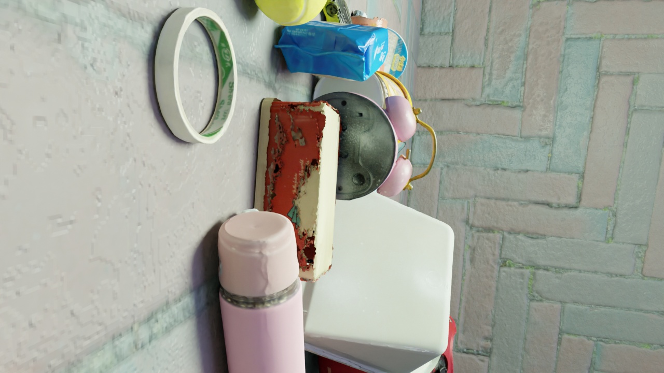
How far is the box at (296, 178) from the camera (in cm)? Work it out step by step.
Edge pixels: (310, 101), (301, 278)
True span ≈ 17.3 cm
Span in the image = √((310 − 301)² + (278 − 101)²) = 177 px
Focal length ≈ 480 px
Depth = focal length × true span / span in the image = 480 × 17.3 / 177 = 46.9 cm
